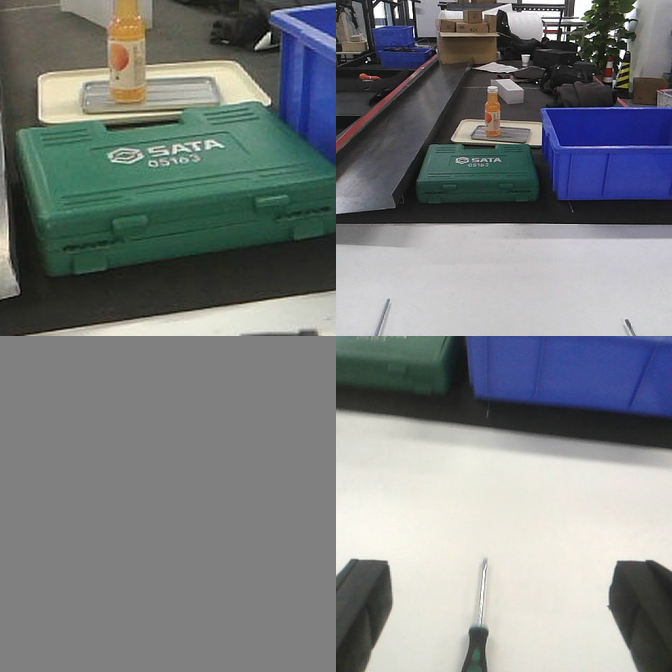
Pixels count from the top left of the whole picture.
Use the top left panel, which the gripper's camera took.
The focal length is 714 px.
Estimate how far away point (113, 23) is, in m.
1.151
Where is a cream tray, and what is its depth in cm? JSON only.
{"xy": [238, 87], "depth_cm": 122.4}
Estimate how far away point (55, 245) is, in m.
0.726
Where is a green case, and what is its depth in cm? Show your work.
Position in the image: (180, 182)
Edge pixels: (30, 205), (324, 158)
Span in pixels = sqrt((324 - 30)^2 + (205 - 158)^2) = 298 px
True span ≈ 33.0 cm
Distance from the camera = focal length * true span / span in pixels = 714 * 33.0 / 298 = 79.1 cm
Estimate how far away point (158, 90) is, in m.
1.220
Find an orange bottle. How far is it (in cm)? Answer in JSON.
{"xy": [125, 22], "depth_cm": 113.5}
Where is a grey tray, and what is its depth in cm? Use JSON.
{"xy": [144, 97], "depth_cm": 118.6}
